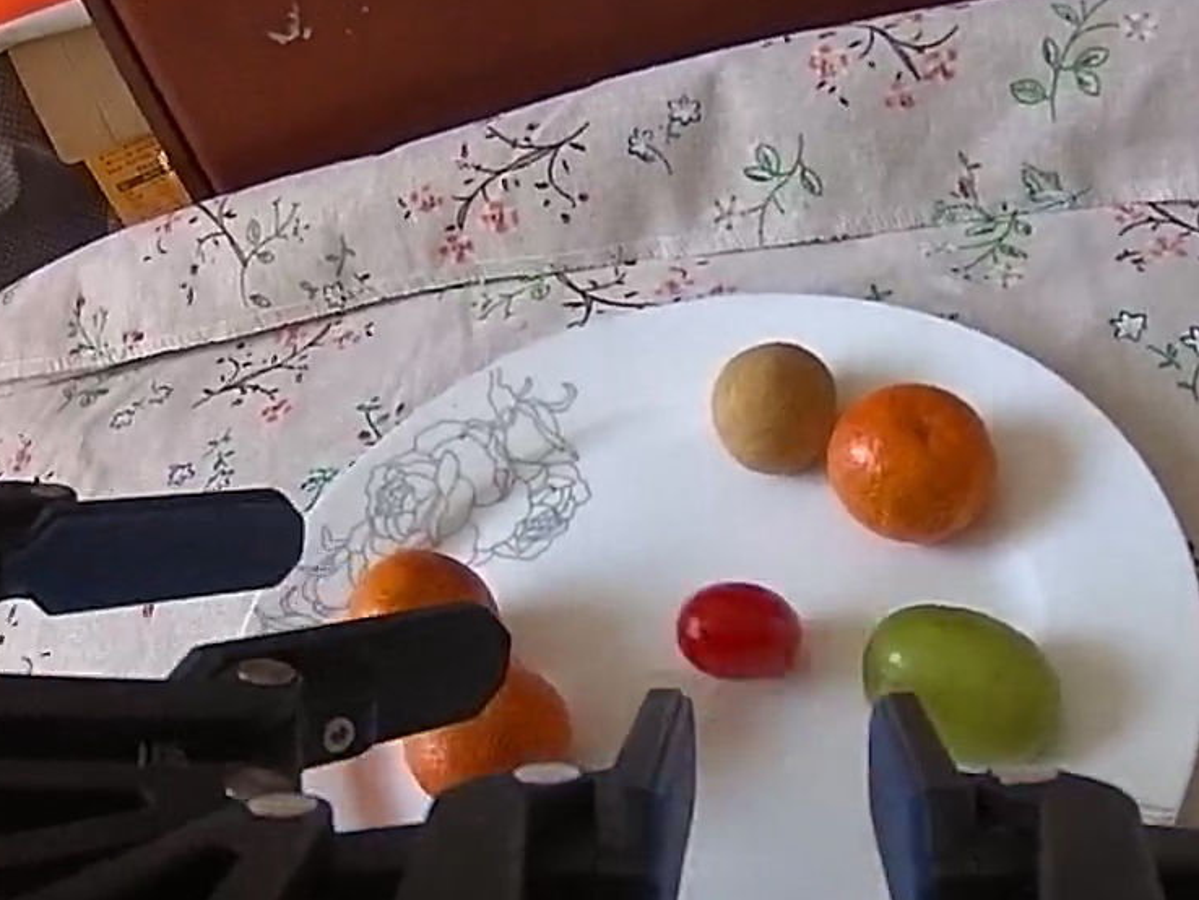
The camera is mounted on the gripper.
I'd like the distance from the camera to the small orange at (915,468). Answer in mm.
It's 237 mm away.

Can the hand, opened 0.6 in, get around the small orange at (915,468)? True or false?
False.

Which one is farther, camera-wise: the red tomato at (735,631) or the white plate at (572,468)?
The white plate sits farther back.

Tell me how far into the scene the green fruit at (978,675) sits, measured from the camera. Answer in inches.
About 7.9 in from the camera.

